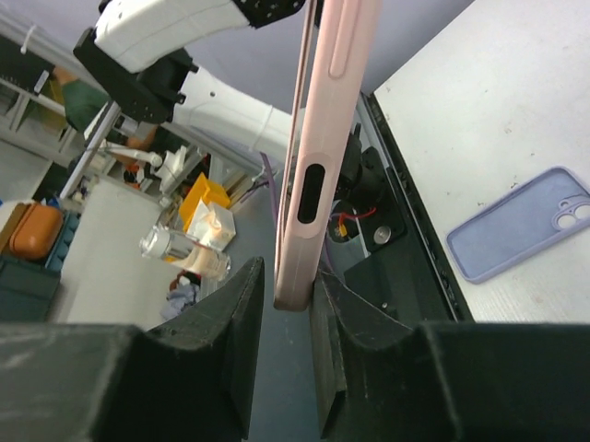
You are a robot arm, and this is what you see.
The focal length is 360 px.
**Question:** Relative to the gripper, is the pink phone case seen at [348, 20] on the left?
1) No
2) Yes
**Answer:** 1) No

